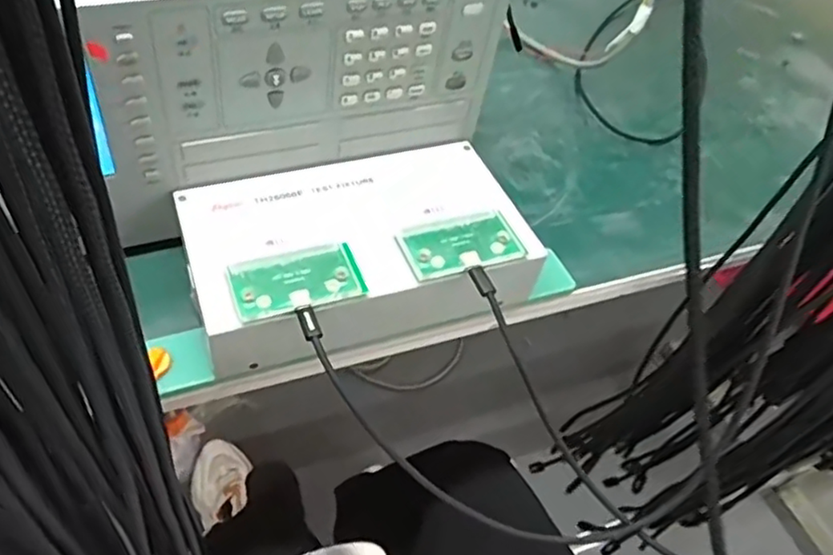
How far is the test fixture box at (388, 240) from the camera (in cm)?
42.7
